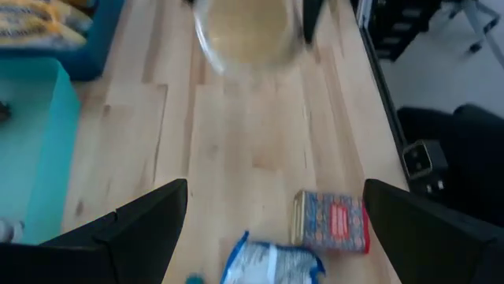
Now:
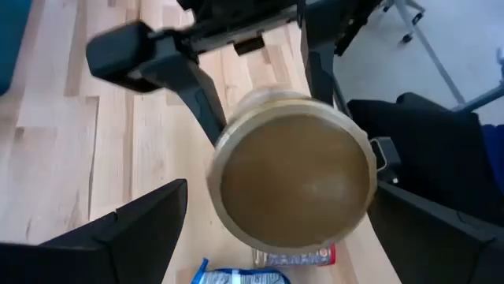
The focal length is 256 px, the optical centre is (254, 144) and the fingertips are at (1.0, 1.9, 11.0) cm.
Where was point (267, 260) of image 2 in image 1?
[303, 240]
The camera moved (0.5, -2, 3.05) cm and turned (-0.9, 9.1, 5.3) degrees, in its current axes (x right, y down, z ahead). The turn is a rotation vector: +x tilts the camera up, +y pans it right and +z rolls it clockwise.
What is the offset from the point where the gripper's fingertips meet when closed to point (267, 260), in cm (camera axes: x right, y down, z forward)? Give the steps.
Same point in image 1: (303, 240)
Lens distortion: small
Corrected for the turn = (303, 240) rotated by (0.9, -9.1, -5.3) degrees = (270, 231)
Shift in y = 231 − 260 = -29 px
Pixels from centre = 231 − 144 = 87 px
Depth = (focal length × move down − pixels from centre × move ahead) / shift = (256 × (-2) − 87 × 3.05) / (-29) = (-512 − 265.35) / (-29) = -777.35 / (-29) = 26.8 cm
Right of the camera = (x − centre x) × depth / focal length = (267 − 254) × 26.8 / 256 = 1.4 cm
Down from the camera = (y − centre y) × depth / focal length = (260 − 144) × 26.8 / 256 = 12.1 cm
Offset = (right, down, depth) − fingertips = (1.4, 12.1, 26.8) − (1.0, 1.9, 11.0) = (0.4, 10.2, 15.8) cm
Is that point where the fingertips would close? no
